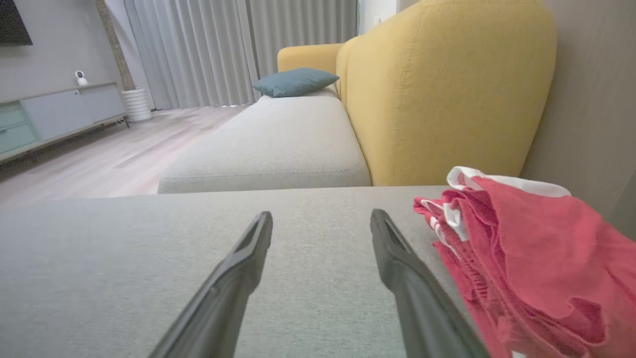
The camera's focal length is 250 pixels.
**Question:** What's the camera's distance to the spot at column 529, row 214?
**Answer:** 17.4 centimetres

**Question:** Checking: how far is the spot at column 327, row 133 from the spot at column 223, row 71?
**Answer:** 336.8 centimetres

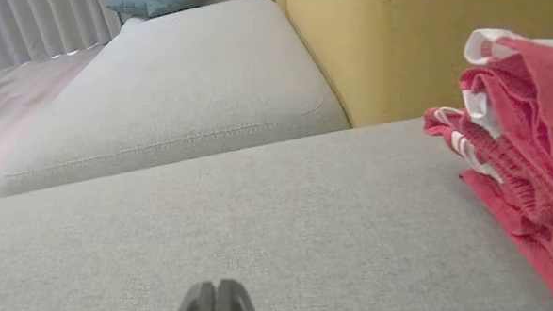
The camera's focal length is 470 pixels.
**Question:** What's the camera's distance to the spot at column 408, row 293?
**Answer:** 26.1 centimetres

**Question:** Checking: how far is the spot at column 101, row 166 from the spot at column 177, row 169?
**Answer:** 25.3 centimetres

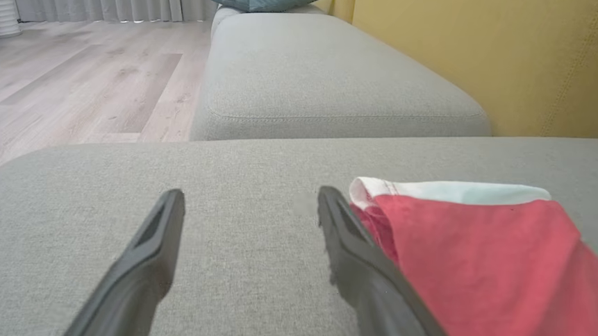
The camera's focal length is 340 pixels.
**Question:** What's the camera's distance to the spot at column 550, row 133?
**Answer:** 64.8 centimetres

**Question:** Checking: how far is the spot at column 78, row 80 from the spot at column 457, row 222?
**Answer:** 196.9 centimetres

